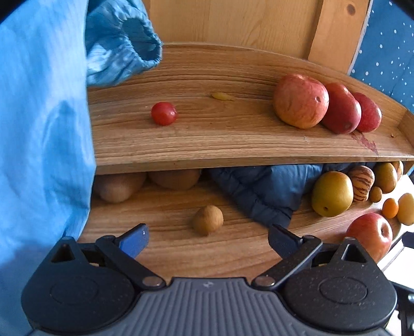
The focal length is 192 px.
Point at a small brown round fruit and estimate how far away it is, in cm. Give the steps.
Location: (207, 220)
Edges: (192, 228), (221, 211)
Apparent size = √((221 − 192)² + (228 − 211)²) = 34 px
Actual size ≈ 3.2 cm
Distance = focal length × actual size ÷ apparent size = 192 × 3.2 ÷ 34 = 18.1 cm
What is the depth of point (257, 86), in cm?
21.5
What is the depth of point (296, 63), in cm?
19.6
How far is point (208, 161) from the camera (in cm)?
16.0
